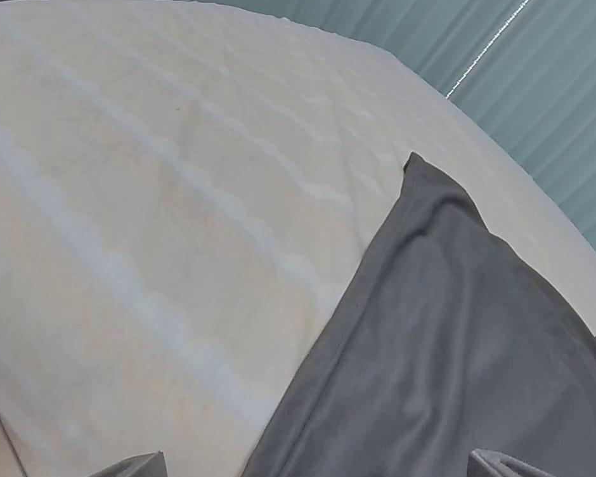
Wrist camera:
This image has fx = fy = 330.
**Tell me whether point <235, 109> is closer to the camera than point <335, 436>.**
No

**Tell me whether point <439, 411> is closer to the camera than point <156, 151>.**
Yes

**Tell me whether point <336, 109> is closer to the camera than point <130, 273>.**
No

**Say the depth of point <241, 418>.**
11.7 centimetres

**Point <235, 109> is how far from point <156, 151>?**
10.7 centimetres

